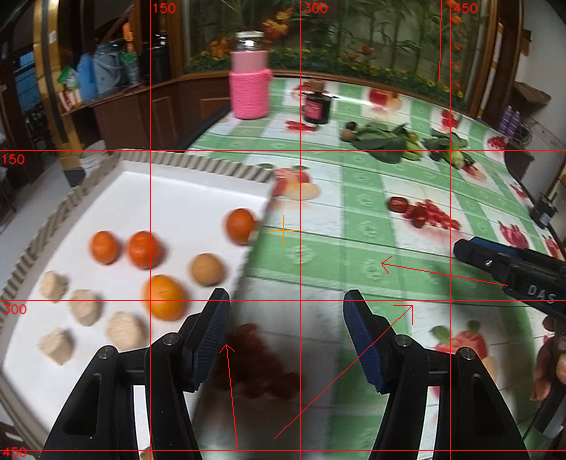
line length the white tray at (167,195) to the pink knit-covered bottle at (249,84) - 284 millimetres.
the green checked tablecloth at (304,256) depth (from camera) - 212 millimetres.
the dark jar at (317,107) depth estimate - 416 millimetres.
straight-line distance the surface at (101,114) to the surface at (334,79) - 1426 millimetres.
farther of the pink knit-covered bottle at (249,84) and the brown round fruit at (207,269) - The pink knit-covered bottle.
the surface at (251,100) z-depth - 411 millimetres.
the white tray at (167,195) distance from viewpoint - 248 millimetres.
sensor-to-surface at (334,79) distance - 1019 millimetres.
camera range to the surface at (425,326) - 162 millimetres.
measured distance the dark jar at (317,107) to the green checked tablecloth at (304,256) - 338 millimetres.
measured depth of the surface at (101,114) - 1032 millimetres.
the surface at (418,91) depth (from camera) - 1032 millimetres.
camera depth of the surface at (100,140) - 1400 millimetres.
